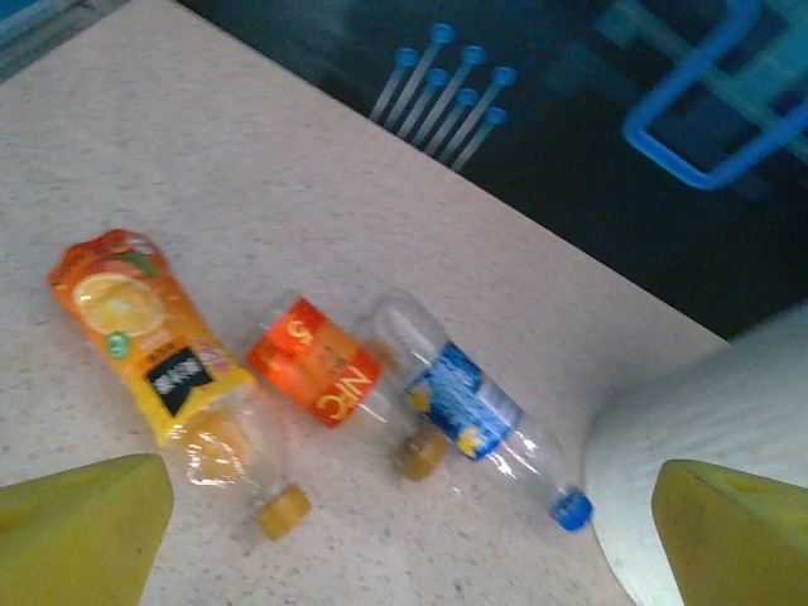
How long is the yellow-orange label at <139, 342>, as best you can tell? Answer in mm. Just the number.
119
What's the distance from my viewpoint to the yellow-orange label at <139, 342>? Answer in mm. Just the number.
273
Please give distance of the yellow-orange label at <139, 342> from the red-orange label at <314, 366>. Answer in mm. Just the number.
101
